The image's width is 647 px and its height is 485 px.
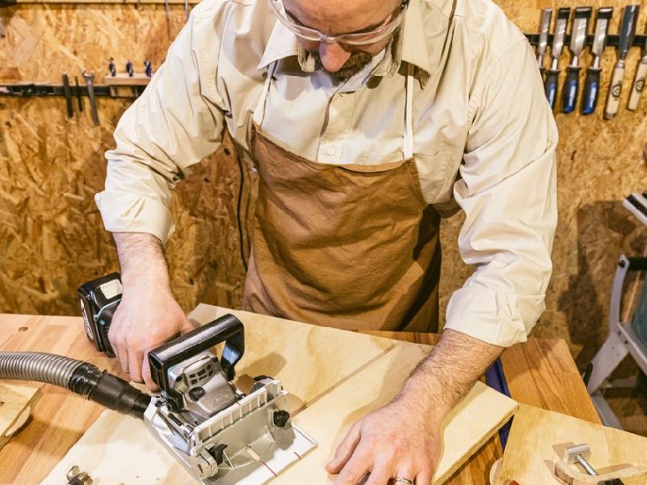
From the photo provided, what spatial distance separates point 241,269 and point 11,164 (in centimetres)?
120

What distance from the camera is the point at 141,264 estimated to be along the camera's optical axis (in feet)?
4.88

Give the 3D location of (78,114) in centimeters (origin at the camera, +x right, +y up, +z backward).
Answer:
(-110, 58, -266)

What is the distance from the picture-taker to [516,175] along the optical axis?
136cm

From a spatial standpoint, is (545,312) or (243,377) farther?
(545,312)

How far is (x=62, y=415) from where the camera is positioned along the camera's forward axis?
1339 millimetres

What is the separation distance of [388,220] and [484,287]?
39cm

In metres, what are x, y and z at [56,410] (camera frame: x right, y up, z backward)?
(-0.61, -0.38, -1.35)

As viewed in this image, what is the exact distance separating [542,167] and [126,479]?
110 centimetres

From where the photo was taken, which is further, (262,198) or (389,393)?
(262,198)

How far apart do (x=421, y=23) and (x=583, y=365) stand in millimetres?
2492

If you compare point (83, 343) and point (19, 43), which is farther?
point (19, 43)

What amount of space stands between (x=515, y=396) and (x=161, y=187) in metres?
1.08

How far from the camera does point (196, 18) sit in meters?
1.57

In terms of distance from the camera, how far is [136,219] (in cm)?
154

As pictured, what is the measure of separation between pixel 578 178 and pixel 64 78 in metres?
2.33

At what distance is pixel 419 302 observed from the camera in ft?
6.24

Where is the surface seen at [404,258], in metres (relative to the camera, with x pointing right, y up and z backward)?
(0.24, -0.05, -1.77)

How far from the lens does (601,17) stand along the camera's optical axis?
2.42m

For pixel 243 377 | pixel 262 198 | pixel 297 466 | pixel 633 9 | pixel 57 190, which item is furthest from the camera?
pixel 57 190

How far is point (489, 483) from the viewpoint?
1.23 metres

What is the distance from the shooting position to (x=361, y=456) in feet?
3.70

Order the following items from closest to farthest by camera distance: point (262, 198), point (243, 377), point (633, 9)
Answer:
1. point (243, 377)
2. point (262, 198)
3. point (633, 9)
